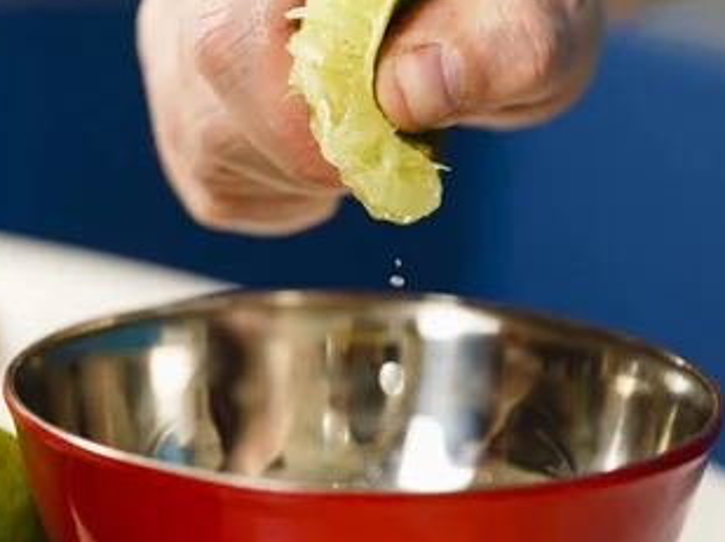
Camera-to-spot at (505, 66) range?
25.2in

Compute the depth of the green lime seen at (355, 31) in camera coordinates.
24.7in

If I'm looking through this camera, how far away is the spot at (390, 320)?
26.7in

Tell me if the spot at (261, 411) is farther away than the metal bowl rim seen at (362, 493).
yes

Estimate the distance between the camera and the spot at (123, 512).
22.6in

How far would I have to move to get from the spot at (123, 512) to the metal bowl rim seen at (362, 493) in a straight line?
1.9in

How far are the green lime seen at (355, 31) and the spot at (261, 411) from each other?
3.6in

